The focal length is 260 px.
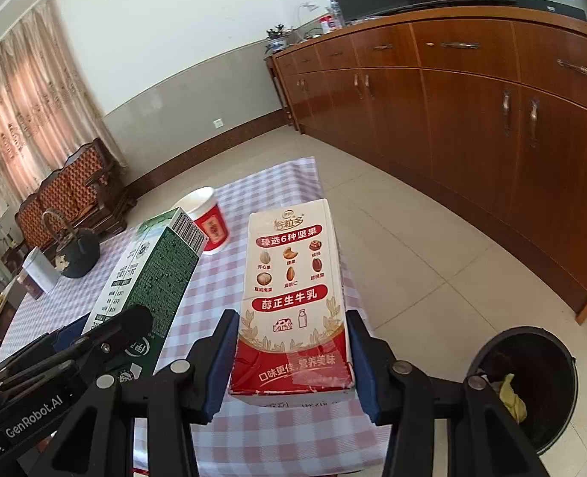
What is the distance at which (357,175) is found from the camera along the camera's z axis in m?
1.34

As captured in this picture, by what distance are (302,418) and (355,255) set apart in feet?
2.57

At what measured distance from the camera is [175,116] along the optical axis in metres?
2.19

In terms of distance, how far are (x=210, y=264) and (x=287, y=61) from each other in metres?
1.84

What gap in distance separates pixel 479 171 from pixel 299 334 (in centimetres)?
86.5

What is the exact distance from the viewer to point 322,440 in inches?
5.73

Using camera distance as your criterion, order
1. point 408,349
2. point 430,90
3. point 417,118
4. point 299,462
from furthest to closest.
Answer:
point 417,118 → point 430,90 → point 408,349 → point 299,462

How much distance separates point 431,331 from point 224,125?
2536mm

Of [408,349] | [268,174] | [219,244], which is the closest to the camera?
[219,244]

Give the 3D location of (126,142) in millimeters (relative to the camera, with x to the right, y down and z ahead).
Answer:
(-1683, -995, 2139)

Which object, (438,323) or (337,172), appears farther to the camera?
(337,172)

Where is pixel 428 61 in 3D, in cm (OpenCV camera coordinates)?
(43.4, -57.1, 61.8)

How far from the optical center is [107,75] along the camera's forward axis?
1694 millimetres

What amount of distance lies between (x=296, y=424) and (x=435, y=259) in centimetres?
77.9

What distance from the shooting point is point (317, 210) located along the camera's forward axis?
0.14m

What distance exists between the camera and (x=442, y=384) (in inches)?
2.64

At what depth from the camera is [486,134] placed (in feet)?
1.88

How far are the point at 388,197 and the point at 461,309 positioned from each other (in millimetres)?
624

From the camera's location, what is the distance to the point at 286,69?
67.73 inches

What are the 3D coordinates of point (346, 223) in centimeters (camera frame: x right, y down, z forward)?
(21.5, -6.1, 106.1)

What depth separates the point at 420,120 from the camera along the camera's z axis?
0.82 m

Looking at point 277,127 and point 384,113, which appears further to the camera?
point 277,127

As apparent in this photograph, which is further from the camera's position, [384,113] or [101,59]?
[101,59]
